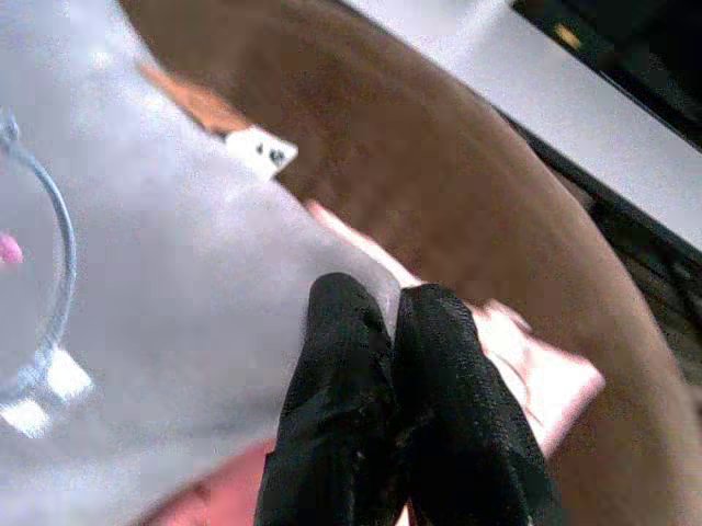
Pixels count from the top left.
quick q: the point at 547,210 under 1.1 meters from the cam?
yes
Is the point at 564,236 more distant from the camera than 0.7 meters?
no
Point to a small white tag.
261,152
